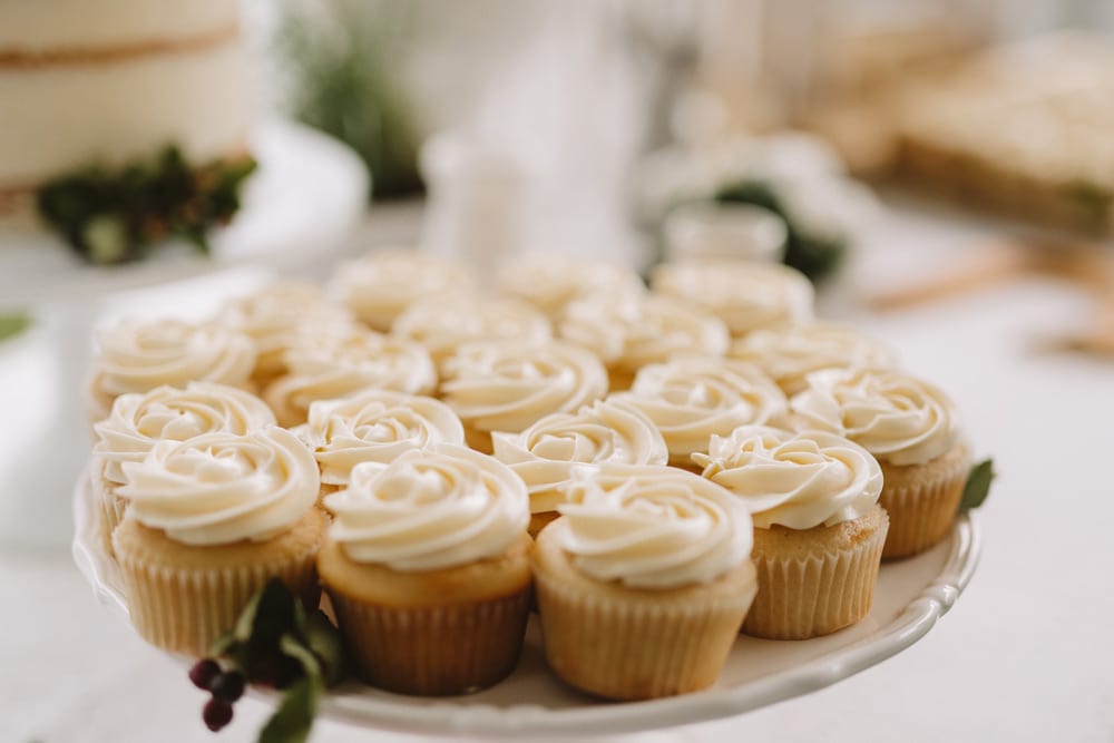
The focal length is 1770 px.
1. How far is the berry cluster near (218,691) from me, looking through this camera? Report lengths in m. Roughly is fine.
0.52 m
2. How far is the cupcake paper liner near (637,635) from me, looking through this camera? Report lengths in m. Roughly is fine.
0.53 m
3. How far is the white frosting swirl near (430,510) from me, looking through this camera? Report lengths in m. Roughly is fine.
0.54 m
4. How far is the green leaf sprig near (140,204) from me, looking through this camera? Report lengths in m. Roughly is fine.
0.77 m
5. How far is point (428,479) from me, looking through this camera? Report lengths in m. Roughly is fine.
0.55 m
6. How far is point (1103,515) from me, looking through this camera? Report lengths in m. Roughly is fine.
0.85 m
